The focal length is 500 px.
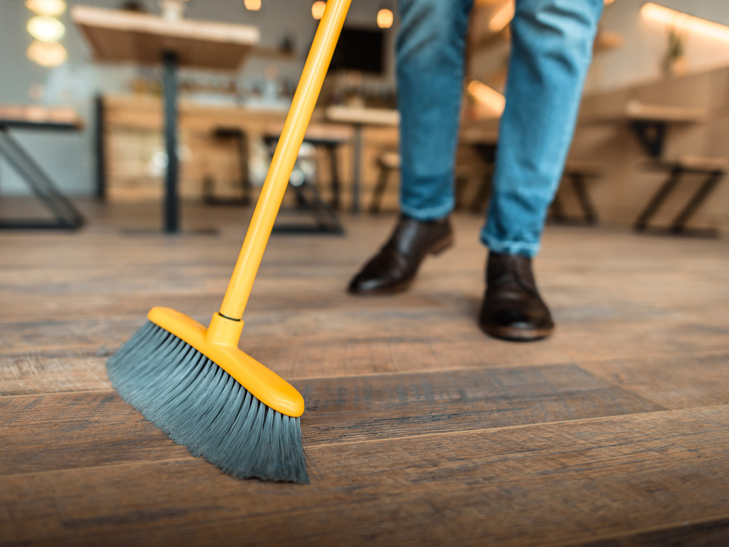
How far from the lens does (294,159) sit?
460 millimetres

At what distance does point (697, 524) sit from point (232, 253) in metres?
1.30

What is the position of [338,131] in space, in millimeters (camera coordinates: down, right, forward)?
(-669, -125, 2367)

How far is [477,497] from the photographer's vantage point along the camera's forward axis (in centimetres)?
33

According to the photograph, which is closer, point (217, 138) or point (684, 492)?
point (684, 492)

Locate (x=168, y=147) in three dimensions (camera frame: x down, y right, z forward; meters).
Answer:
(-0.48, -0.75, 1.89)

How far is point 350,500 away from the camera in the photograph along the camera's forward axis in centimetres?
32

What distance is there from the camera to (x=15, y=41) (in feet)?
16.0

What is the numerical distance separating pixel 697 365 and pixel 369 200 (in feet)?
13.6

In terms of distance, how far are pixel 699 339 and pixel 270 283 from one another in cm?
75

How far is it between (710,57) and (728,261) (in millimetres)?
2291

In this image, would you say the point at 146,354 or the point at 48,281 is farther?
the point at 48,281

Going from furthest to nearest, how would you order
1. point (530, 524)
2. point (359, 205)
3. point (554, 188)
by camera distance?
1. point (359, 205)
2. point (554, 188)
3. point (530, 524)

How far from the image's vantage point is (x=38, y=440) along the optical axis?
0.37 m

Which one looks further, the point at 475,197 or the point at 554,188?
the point at 475,197

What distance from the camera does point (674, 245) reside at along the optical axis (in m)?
2.36

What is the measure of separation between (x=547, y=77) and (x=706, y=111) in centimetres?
314

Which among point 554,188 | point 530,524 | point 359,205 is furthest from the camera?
point 359,205

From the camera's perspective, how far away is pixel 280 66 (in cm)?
584

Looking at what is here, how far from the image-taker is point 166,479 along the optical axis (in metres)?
0.33

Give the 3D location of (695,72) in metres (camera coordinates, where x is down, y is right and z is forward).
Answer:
(-1.28, 2.11, 3.26)

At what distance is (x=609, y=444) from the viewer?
41 centimetres

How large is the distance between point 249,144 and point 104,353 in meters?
4.41
